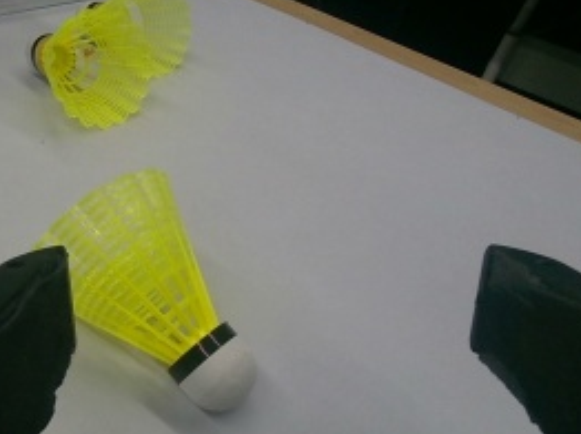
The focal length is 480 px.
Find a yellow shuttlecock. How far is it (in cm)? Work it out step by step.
Location: (138, 282)
Opposite edges: (92, 193), (191, 399)
Size in pixels = sqrt((191 - 92)^2 + (399 - 193)^2) = 229 px
Real size ≈ 7.4 cm
Depth = focal length * real size / size in pixels = 480 * 7.4 / 229 = 15.5 cm
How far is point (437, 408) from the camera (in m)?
0.182
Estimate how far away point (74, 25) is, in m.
0.280
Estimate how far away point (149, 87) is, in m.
0.318
